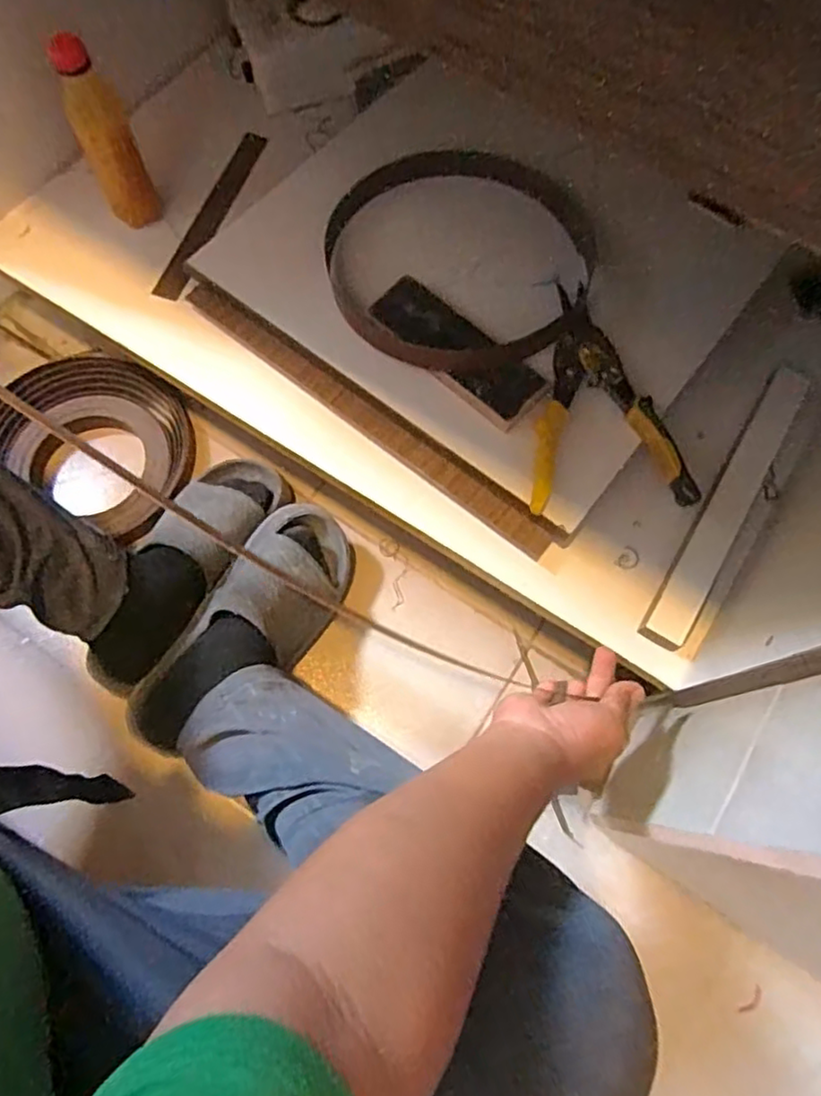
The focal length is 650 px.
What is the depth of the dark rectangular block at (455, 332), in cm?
60.1
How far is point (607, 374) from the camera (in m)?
0.584
